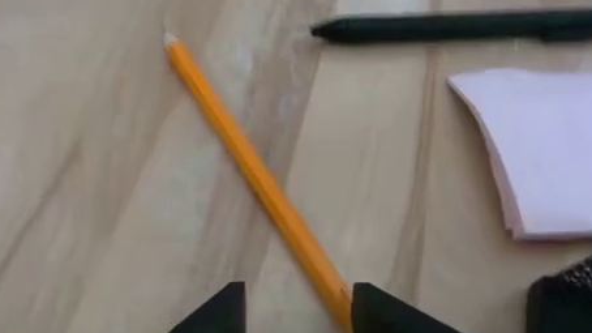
claw alignment to the thin orange pencil located at 258,186	Left 1.0 centimeters, then up 2.0 centimeters.
forward reach from the jaw tips to the thin orange pencil located at 258,186	3.5 centimeters.
